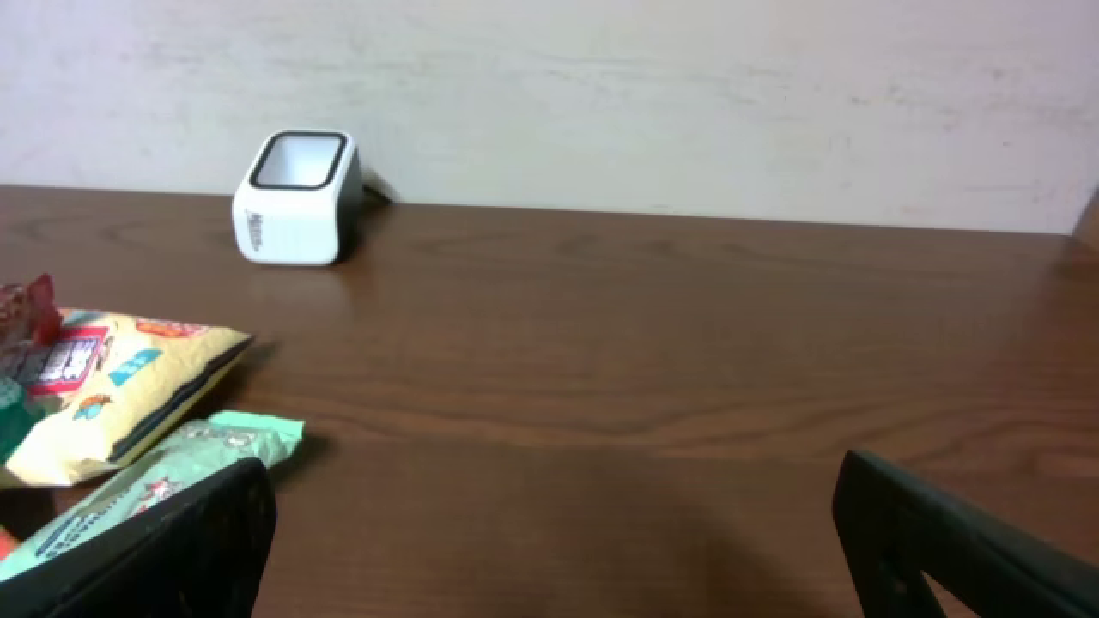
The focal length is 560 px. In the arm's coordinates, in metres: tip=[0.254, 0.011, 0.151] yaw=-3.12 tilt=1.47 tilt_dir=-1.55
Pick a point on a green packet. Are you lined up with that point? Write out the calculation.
Green packet: pixel (227, 438)
Where the gripper would land if lowered straight down: below the picture
Offset right in the picture ~ -0.151 m
Offset up in the picture ~ 0.130 m
Picture right, in the arm's axes = (cos(yaw), sin(yaw)) = (cos(-3.12), sin(-3.12)) = (-1.000, -0.022)
Picture up, in the arm's axes = (-sin(yaw), cos(yaw)) = (0.022, -1.000)
Move = offset right * picture right + offset up * picture up = -0.151 * (-1.000, -0.022) + 0.130 * (0.022, -1.000) = (0.154, -0.127) m
Goal = tip + move = (0.254, 0.011) + (0.154, -0.127) = (0.408, -0.116) m
Length of the move = sqrt(0.154**2 + (-0.127)**2) = 0.200 m
Lined up (within 0.02 m)? 0.200 >= 0.02, so no
